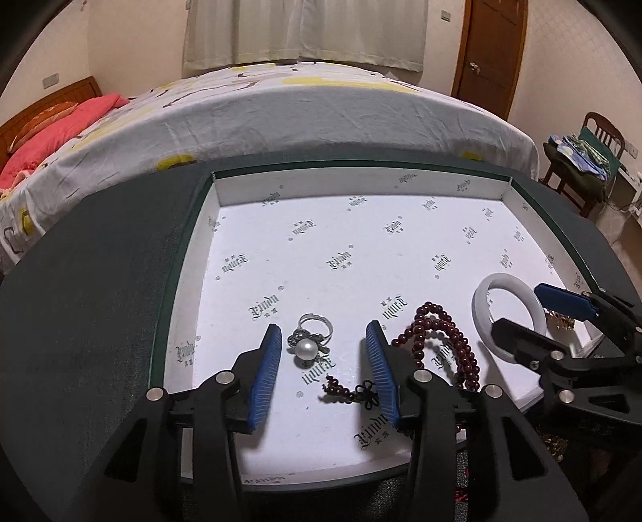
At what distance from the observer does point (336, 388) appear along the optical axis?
0.108 m

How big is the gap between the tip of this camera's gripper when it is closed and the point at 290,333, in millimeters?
18

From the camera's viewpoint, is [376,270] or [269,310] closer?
[269,310]

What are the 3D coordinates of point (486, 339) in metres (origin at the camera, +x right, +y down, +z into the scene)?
(0.103, 0.045, 0.127)

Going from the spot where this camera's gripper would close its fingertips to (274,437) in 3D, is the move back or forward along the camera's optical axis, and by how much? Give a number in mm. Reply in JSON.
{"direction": "back", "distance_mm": 36}

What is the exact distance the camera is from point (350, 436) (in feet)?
0.316

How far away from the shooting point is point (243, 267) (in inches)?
6.34

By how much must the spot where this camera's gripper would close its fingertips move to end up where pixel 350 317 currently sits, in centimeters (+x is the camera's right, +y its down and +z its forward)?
(1.5, -0.6, 0.9)

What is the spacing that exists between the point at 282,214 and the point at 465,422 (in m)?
0.186

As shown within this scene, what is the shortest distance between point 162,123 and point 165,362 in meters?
0.410

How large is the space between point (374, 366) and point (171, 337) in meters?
0.098

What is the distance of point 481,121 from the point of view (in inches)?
14.28

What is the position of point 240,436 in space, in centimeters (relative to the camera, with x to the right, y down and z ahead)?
(-4.0, 8.0, 9.3)

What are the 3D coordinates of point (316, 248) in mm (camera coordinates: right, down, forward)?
(-5, -14, 175)

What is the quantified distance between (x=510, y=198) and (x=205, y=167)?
0.412m

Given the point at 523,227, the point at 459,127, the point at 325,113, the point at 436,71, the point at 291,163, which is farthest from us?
the point at 436,71

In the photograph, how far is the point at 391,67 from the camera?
1.299m

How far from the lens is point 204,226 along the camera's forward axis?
16.4cm

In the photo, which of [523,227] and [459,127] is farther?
[459,127]

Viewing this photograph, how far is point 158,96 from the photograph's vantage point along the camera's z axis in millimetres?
590

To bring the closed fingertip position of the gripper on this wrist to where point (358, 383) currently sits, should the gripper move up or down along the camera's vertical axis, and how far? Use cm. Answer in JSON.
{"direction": "down", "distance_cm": 2.3}

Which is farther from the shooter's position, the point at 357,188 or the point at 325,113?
the point at 325,113

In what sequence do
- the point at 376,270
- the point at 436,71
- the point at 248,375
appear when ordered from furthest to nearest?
1. the point at 436,71
2. the point at 376,270
3. the point at 248,375

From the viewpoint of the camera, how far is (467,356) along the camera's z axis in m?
0.114

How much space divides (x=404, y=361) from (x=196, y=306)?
12.0 centimetres

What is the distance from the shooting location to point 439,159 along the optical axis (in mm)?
353

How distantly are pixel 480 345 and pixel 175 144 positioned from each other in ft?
1.551
